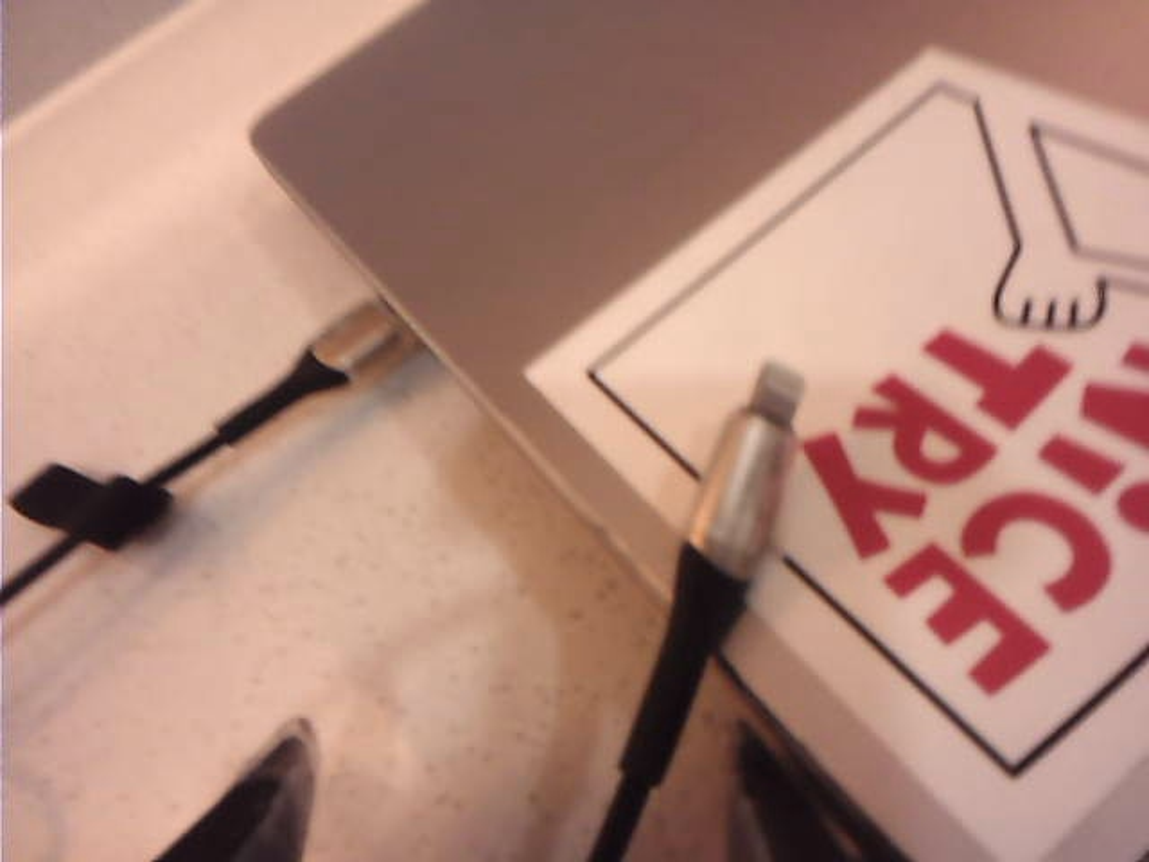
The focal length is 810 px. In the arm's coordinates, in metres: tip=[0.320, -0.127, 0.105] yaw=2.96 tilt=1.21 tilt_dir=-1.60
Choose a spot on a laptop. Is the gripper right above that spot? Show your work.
Laptop: pixel (512, 162)
Spot straight below the gripper: (581, 808)
Error right in the picture ~ -0.007 m
Error up in the picture ~ 0.115 m
Picture right, in the arm's axes = (cos(yaw), sin(yaw)) = (cos(2.96), sin(2.96)) = (-0.984, 0.181)
Picture up, in the arm's axes = (-sin(yaw), cos(yaw)) = (-0.181, -0.984)
Move = error right * picture right + error up * picture up = -0.007 * (-0.984, 0.181) + 0.115 * (-0.181, -0.984) = (-0.014, -0.114) m
New position = tip + move = (0.320, -0.127) + (-0.014, -0.114) = (0.306, -0.241) m
Length of the move = sqrt((-0.014)**2 + (-0.114)**2) = 0.115 m
Lined up (within 0.02 m)? 0.115 >= 0.02, so no
